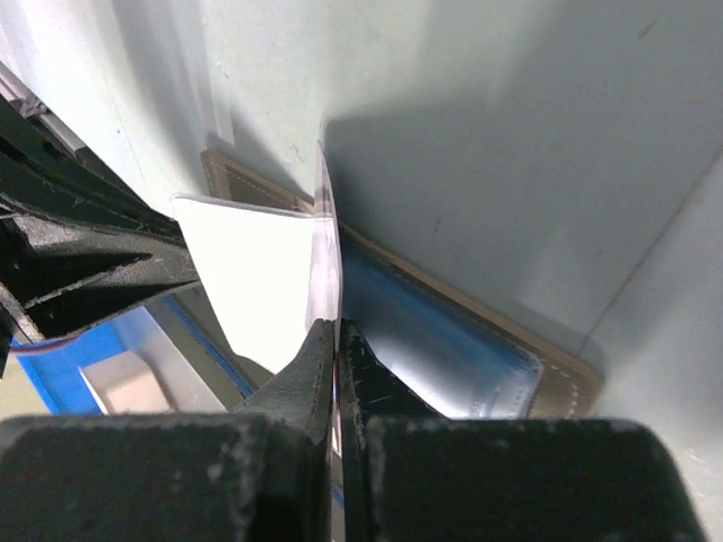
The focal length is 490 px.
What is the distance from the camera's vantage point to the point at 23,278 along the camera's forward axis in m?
0.174

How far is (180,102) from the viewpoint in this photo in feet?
0.629

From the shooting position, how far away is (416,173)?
4.53 inches

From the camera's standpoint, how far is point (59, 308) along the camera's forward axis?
0.632 feet

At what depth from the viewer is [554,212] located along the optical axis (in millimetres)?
94

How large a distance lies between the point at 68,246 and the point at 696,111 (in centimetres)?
19.1

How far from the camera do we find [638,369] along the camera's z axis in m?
0.095

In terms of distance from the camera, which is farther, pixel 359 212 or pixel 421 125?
pixel 359 212

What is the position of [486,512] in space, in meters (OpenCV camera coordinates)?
(0.008, 0.015, 0.031)

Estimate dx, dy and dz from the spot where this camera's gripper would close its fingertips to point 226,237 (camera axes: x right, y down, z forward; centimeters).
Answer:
(-4.1, -3.0, 2.2)

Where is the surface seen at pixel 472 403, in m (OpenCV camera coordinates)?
(0.028, 0.033, 0.123)

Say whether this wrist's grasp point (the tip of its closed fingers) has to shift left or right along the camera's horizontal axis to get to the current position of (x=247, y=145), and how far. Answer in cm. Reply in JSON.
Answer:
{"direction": "left", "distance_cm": 3.2}

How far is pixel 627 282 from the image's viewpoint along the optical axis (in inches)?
3.52

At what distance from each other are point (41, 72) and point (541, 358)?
0.398m

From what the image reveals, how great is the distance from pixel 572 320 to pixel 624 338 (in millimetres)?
10

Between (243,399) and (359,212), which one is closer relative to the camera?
(359,212)

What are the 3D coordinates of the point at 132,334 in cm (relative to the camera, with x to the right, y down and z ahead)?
(-26.1, 7.3, 53.9)

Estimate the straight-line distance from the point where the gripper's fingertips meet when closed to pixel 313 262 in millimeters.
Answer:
25

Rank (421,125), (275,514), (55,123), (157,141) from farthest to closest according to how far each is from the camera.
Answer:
(55,123)
(157,141)
(421,125)
(275,514)

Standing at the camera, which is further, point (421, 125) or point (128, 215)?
point (128, 215)

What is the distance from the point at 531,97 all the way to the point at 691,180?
2.9 cm

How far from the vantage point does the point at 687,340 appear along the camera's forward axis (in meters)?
0.086

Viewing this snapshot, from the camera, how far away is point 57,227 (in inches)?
6.66

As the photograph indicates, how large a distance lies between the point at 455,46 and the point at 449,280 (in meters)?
0.055

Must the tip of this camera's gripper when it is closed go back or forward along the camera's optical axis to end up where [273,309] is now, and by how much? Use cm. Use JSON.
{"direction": "forward", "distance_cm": 4.1}

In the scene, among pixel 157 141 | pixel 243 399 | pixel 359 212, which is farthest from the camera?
pixel 243 399

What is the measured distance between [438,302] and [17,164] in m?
0.146
